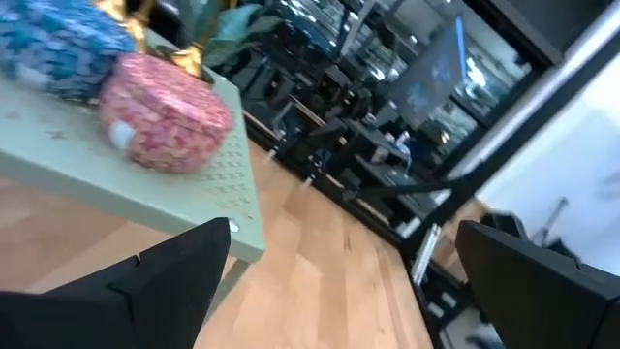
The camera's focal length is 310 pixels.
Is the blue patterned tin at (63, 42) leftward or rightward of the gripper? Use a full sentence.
To bring the tool in line with the blue patterned tin at (63, 42), nudge it left.
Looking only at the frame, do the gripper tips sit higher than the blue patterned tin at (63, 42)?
No.
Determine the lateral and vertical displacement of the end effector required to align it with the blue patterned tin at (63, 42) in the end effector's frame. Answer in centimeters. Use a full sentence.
Aligning the claw with the blue patterned tin at (63, 42) in the tool frame takes 12.3 cm to the left and 6.5 cm up.
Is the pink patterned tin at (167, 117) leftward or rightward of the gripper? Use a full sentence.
To bring the tool in line with the pink patterned tin at (167, 117), nudge it left.
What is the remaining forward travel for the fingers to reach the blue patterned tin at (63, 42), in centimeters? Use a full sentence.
Along where the gripper points, the separation between its tips and the blue patterned tin at (63, 42) is 5.5 cm.
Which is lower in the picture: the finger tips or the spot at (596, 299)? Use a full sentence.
In the picture, the spot at (596, 299) appears lower than the finger tips.
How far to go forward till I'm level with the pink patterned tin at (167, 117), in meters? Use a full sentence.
The pink patterned tin at (167, 117) lies ahead of the gripper tips, along the gripper axis, by 0.048 m.
